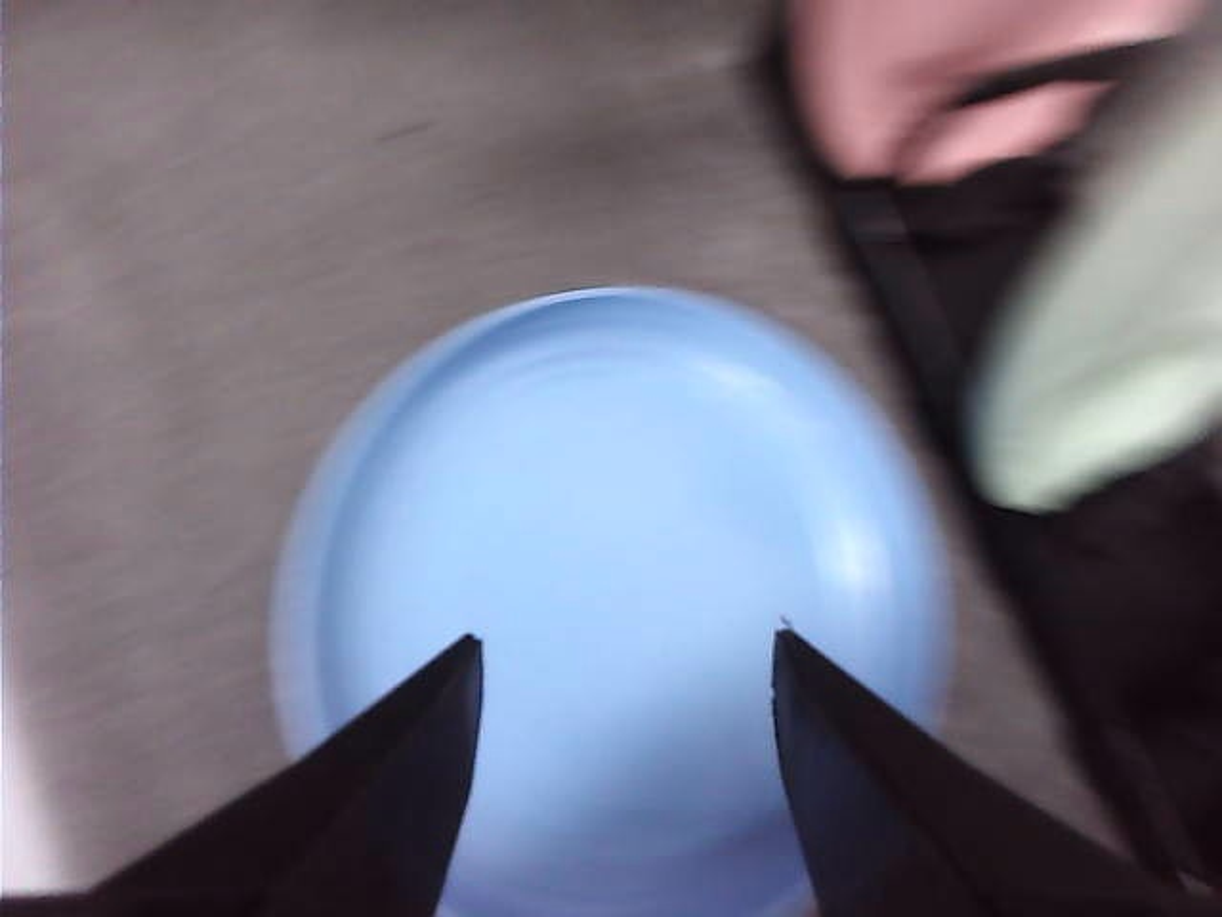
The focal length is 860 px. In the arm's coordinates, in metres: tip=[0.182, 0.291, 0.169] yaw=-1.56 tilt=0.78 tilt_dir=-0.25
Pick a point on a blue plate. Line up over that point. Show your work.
Blue plate: at (617, 486)
Where the gripper would land: (497, 729)
Offset right in the image ≈ 0.034 m
Offset up in the image ≈ 0.078 m
Image right, in the arm's axes = (cos(yaw), sin(yaw)) = (cos(-1.56), sin(-1.56)) = (0.011, -1.000)
Image up, in the arm's axes = (-sin(yaw), cos(yaw)) = (1.000, 0.011)
Move = offset right × image right + offset up × image up = 0.034 × (0.011, -1.000) + 0.078 × (1.000, 0.011) = (0.078, -0.033) m
New position = tip + move = (0.182, 0.291) + (0.078, -0.033) = (0.260, 0.258) m
Length of the move = √(0.078² + (-0.033)²) = 0.085 m
Lined up before moving (within 0.02 m)? 0.085 ≥ 0.02, so no
